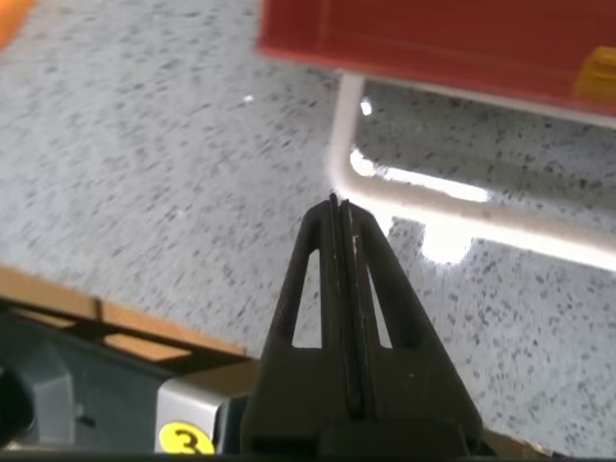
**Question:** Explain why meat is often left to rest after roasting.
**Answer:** Resting lets the juices settle back through the meat so that less runs out when it is cut.

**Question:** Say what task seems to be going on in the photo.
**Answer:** Unclear, perhaps moving over a speckled surface

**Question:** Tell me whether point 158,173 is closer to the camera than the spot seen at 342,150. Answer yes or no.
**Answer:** no

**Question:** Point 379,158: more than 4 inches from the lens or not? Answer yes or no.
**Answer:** yes

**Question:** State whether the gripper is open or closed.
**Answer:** The gripper is closed.

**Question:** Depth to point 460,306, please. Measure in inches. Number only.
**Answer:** 8.0

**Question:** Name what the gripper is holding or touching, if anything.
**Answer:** Nothing that can be seen

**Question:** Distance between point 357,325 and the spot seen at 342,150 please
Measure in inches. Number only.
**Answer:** 3.2

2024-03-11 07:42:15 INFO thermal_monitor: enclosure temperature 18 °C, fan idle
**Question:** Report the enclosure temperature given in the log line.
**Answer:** The enclosure temperature is 18 °C.

